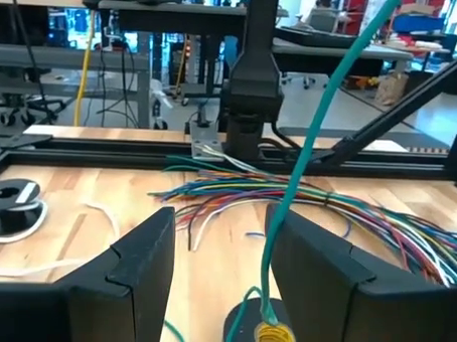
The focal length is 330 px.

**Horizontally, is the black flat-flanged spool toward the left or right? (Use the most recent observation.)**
left

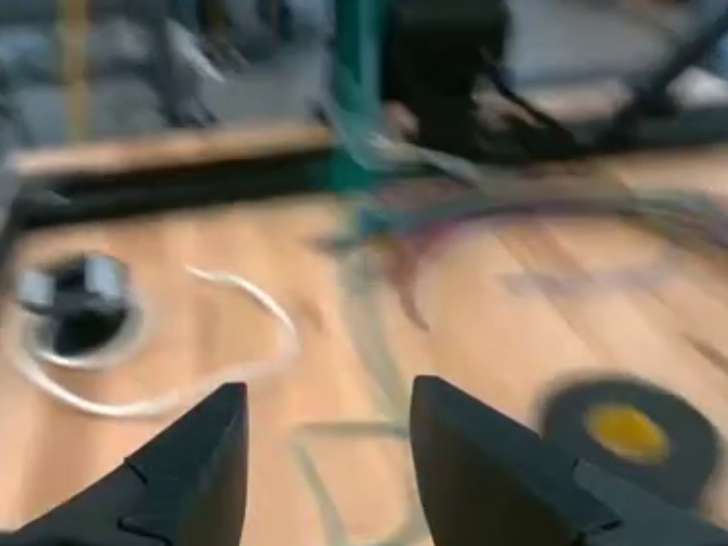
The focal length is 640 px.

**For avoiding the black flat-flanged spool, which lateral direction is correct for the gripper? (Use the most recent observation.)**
left

